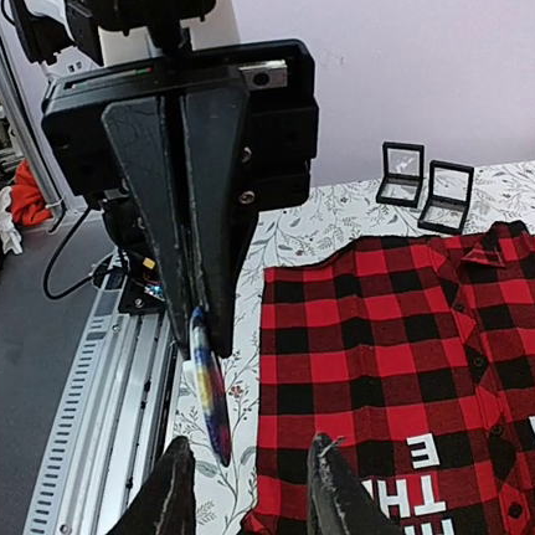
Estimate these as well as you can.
Does the TCP fall short of the shirt @ column 467, row 361 after 10 centimetres along its heading?
A: Yes
B: No
=> A: Yes
gripper has to go left to reach the shirt @ column 467, row 361?
A: No
B: Yes
=> A: No
